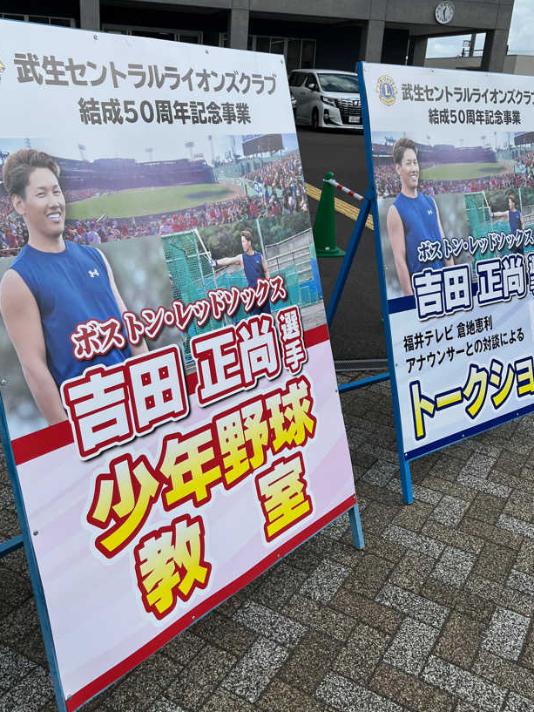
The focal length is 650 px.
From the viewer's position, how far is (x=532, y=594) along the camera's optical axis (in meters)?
2.89

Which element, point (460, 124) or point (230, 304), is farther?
point (460, 124)

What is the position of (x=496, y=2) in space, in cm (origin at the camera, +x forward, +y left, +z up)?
(2721, -974, 1498)

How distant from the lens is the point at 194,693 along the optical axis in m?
2.31

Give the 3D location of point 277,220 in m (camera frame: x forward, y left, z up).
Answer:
(2.56, -0.04, 0.53)

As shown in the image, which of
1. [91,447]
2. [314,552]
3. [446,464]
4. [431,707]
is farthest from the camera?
[446,464]

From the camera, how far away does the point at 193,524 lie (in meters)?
2.27

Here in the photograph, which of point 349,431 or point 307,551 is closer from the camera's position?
point 307,551

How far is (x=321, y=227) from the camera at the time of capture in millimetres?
7328

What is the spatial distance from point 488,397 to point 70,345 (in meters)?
2.58

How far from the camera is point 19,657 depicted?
241cm

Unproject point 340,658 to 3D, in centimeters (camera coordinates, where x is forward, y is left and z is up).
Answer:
(250, -27, -111)

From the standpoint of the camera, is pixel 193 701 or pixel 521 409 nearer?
pixel 193 701

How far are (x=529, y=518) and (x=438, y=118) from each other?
2060 millimetres

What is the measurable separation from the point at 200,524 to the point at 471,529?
1.59 m

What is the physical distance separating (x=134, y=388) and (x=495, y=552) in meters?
1.99

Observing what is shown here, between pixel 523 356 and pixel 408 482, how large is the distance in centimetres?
111

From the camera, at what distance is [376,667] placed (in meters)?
2.47

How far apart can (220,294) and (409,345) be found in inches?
51.2

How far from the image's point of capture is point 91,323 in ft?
6.34

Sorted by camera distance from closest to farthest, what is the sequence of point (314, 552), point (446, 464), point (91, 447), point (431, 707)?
point (91, 447) < point (431, 707) < point (314, 552) < point (446, 464)

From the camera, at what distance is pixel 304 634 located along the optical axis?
260 centimetres

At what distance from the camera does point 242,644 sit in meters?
2.54
